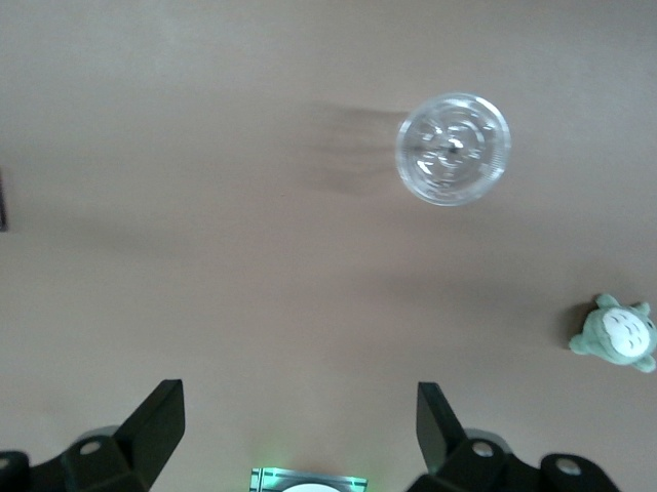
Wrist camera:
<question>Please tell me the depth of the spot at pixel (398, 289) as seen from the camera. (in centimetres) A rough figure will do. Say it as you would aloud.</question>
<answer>fifty-five centimetres</answer>
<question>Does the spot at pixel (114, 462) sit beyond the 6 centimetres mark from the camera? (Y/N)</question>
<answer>Y</answer>
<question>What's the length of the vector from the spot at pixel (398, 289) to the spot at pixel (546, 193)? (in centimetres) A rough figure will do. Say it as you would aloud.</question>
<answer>twenty-three centimetres</answer>
